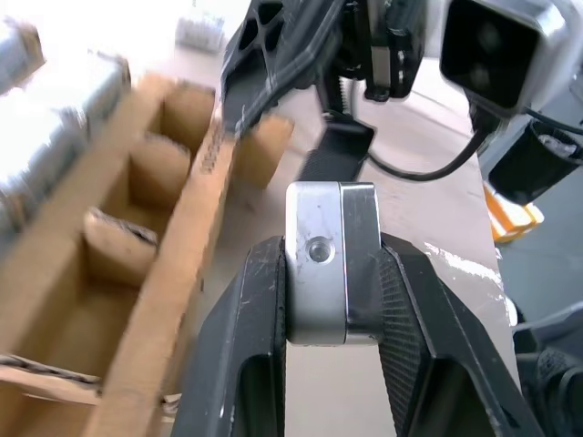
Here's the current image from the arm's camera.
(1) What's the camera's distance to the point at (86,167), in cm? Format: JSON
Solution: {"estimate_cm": 14.7}
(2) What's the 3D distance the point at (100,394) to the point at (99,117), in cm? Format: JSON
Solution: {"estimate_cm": 11.7}
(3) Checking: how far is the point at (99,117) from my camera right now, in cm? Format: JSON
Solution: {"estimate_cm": 16.0}
